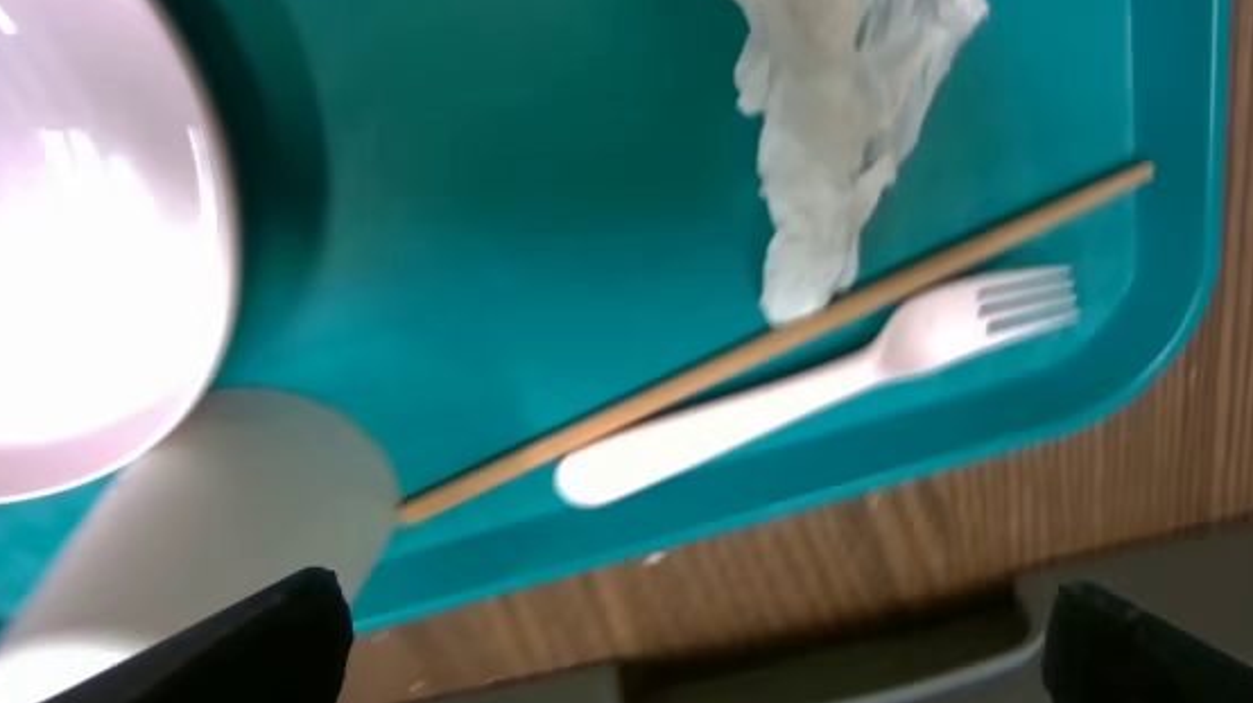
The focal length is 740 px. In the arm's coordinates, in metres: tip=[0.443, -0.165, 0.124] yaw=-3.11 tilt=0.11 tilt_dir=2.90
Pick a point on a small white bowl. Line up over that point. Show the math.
Small white bowl: pixel (105, 272)
Going straight down, the gripper lands at: (650, 265)
Error right in the picture ≈ -0.142 m
Error up in the picture ≈ 0.002 m
Picture right, in the arm's axes = (cos(yaw), sin(yaw)) = (cos(-3.11), sin(-3.11)) = (-1.000, -0.032)
Picture up, in the arm's axes = (-sin(yaw), cos(yaw)) = (0.032, -1.000)
Move = error right × picture right + error up × picture up = -0.142 × (-1.000, -0.032) + 0.002 × (0.032, -1.000) = (0.142, 0.003) m
Goal = tip + move = (0.443, -0.165) + (0.142, 0.003) = (0.585, -0.162) m
Distance to move = √(0.142² + 0.003²) = 0.142 m
Lined up before moving (within 0.02 m)? 0.142 ≥ 0.02, so no
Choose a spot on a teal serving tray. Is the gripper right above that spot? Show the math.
Teal serving tray: pixel (494, 139)
Going straight down, the gripper lands at: (650, 265)
Error right in the picture ≈ -0.039 m
Error up in the picture ≈ 0.034 m
Picture right, in the arm's axes = (cos(yaw), sin(yaw)) = (cos(-3.11), sin(-3.11)) = (-1.000, -0.032)
Picture up, in the arm's axes = (-sin(yaw), cos(yaw)) = (0.032, -1.000)
Move = error right × picture right + error up × picture up = -0.039 × (-1.000, -0.032) + 0.034 × (0.032, -1.000) = (0.040, -0.033) m
Goal = tip + move = (0.443, -0.165) + (0.040, -0.033) = (0.483, -0.198) m
Distance to move = √(0.040² + (-0.033)²) = 0.052 m
Lined up (within 0.02 m)? 0.052 ≥ 0.02, so no
